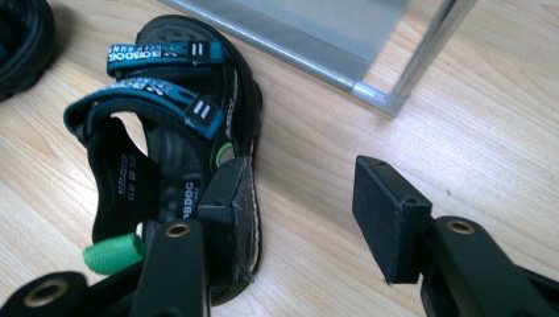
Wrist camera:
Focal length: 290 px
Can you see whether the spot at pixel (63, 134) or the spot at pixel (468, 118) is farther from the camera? the spot at pixel (63, 134)
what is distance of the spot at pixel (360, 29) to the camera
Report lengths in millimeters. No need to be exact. 218 mm
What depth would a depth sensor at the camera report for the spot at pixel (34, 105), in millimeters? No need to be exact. 237 mm
